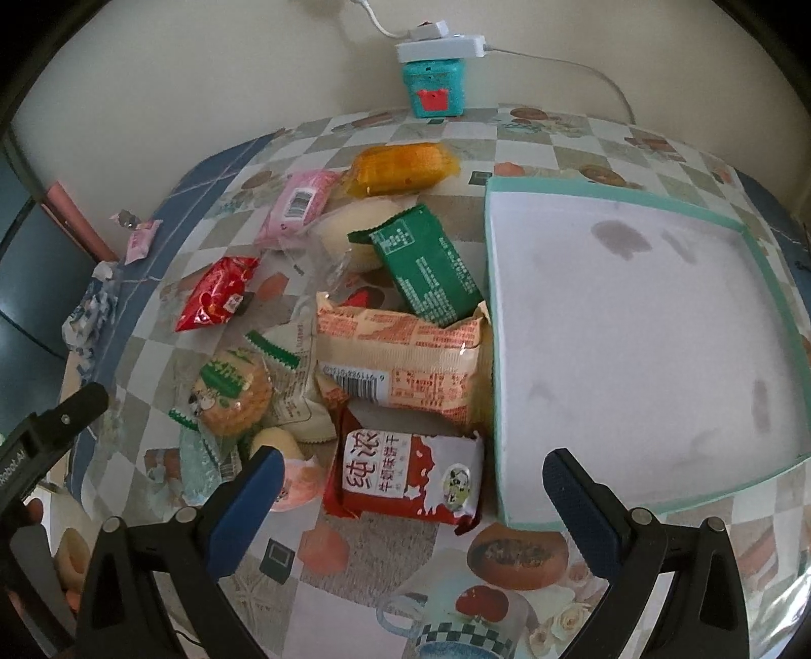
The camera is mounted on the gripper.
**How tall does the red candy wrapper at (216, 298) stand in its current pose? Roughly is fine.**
Roughly 0.04 metres

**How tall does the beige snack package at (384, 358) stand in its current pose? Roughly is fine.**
Roughly 0.04 metres

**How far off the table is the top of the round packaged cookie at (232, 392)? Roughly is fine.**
Roughly 0.05 metres

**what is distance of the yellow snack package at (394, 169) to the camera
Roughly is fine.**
Roughly 0.23 metres

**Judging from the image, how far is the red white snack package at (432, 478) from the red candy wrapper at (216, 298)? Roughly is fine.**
Roughly 0.20 metres

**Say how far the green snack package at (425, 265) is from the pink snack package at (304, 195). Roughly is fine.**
Roughly 0.15 metres

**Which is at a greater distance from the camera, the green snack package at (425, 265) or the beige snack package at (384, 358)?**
The green snack package

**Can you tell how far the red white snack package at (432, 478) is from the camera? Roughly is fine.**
Roughly 0.13 metres

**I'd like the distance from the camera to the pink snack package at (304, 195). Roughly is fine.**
Roughly 0.23 metres

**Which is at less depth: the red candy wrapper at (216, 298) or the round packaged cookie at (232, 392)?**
The round packaged cookie

